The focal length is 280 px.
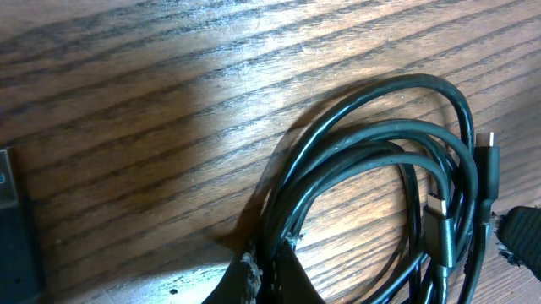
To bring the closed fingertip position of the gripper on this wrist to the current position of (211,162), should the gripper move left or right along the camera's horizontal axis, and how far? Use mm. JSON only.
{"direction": "left", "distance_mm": 17}

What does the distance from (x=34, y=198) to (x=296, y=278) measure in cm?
6.9

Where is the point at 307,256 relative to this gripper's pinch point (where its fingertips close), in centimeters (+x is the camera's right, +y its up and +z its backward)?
(1.5, -0.7, -1.4)

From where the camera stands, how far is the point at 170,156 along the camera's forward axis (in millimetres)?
80

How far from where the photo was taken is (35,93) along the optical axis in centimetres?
6.4

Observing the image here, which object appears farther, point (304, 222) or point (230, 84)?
point (304, 222)

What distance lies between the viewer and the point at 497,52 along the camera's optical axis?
122 mm

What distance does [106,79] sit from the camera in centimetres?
6.9

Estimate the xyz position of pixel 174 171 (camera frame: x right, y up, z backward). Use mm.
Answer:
(-29, -5, -81)

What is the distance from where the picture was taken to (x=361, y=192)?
112 mm

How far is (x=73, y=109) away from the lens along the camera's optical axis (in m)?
0.068

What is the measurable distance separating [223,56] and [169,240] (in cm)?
5.9

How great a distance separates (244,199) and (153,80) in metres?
0.046

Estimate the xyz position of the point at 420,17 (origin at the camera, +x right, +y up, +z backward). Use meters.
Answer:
(0.056, 0.051, -0.101)

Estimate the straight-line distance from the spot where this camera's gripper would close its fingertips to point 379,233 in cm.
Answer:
5.6

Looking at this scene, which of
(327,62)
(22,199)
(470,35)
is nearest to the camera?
(22,199)

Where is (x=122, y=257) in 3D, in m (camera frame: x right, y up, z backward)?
(-0.045, -0.031, -0.081)

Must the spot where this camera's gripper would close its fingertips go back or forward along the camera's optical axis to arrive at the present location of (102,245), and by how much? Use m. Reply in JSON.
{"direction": "back", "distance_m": 0.017}

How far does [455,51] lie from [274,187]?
0.094m

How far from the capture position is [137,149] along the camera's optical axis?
76 mm

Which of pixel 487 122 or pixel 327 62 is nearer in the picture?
pixel 327 62

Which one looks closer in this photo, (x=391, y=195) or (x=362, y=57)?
(x=362, y=57)

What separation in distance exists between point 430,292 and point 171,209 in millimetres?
122

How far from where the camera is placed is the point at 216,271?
0.095 metres

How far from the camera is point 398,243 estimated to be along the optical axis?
0.129 meters

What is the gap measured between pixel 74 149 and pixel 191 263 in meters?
0.049

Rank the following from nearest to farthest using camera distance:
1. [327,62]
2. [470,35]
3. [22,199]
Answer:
[22,199] < [327,62] < [470,35]
